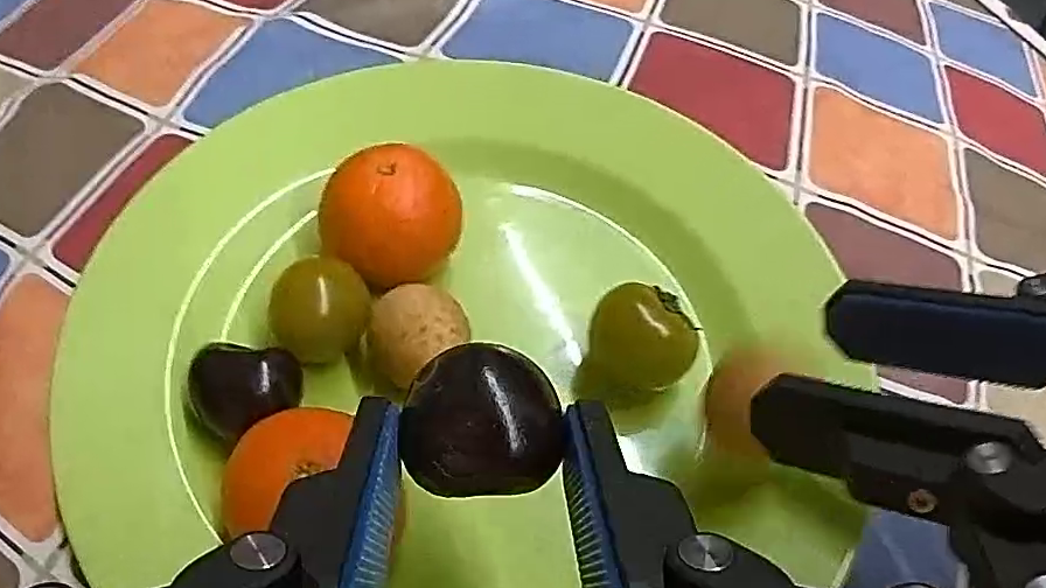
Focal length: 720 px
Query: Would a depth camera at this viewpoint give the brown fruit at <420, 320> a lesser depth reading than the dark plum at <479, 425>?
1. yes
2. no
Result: 2. no
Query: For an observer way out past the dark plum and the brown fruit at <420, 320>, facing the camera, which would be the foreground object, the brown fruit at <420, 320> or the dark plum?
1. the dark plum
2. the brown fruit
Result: 2. the brown fruit
